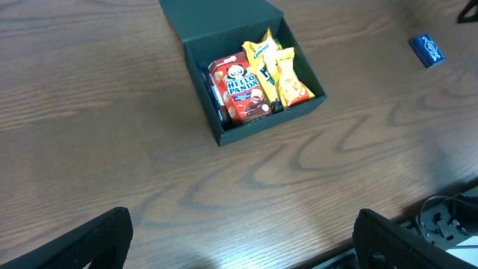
> Working rightmost-first in the camera view, which should be grasped before the other, the yellow packet at 294,93 or the lid at 202,18?
[A] the yellow packet [B] the lid
[A]
> Would a coin placed midway between the yellow packet at 294,93 and the lid at 202,18 be on the right of the lid at 202,18 in the photo?
[A] yes [B] no
[A]
> With a gradient filter shading the lower part of the frame, which of the lid at 202,18 or the yellow packet at 294,93 receives heavier shading?
[A] the yellow packet [B] the lid
[A]
> If pixel rows were numbered from the bottom of the photo upward, which of the yellow packet at 294,93 or the lid at 202,18 would sit on a higher-numbered row?
[A] the yellow packet [B] the lid
[B]
